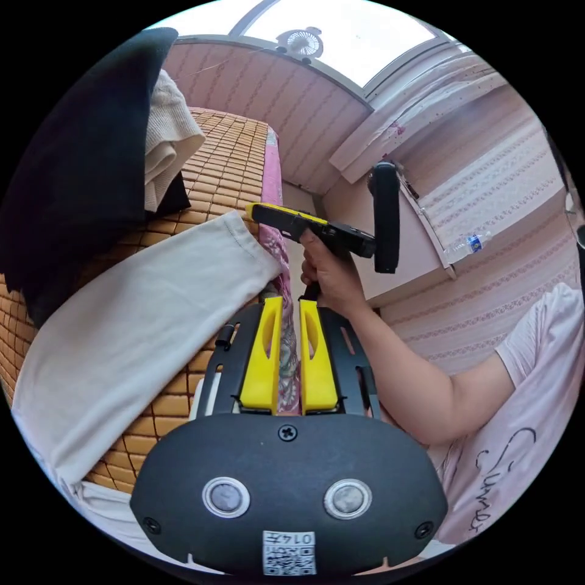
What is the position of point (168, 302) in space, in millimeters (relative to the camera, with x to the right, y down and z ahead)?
(-137, 4, 157)

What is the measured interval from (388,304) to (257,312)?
3.840ft

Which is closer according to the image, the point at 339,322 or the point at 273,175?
the point at 339,322

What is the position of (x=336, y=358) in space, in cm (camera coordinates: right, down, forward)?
(2.0, 2.8, 7.7)

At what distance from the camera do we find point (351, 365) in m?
0.074

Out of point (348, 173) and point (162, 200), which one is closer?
point (162, 200)

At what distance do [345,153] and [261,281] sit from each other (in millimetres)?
1252

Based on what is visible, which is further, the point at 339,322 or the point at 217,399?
the point at 339,322

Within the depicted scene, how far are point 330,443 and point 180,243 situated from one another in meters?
0.239

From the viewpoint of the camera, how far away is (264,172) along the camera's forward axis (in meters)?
0.314

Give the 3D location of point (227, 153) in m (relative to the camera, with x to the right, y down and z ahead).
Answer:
(-0.150, -0.322, 0.281)

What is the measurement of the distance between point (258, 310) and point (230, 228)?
17.8cm

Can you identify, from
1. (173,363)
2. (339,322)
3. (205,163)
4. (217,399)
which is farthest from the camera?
(205,163)

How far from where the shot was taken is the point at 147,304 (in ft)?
0.471

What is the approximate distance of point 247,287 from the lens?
0.214m

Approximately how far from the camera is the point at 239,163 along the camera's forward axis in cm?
28.6

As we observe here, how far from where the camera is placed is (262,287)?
22.7 centimetres

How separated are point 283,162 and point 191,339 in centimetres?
141.6

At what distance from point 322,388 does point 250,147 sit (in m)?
0.520

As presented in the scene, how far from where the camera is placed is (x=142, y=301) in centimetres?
14.1

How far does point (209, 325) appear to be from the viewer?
17.4 cm

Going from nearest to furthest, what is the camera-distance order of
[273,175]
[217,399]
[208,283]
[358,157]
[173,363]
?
[217,399] → [173,363] → [208,283] → [273,175] → [358,157]

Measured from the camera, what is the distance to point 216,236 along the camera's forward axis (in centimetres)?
21.2
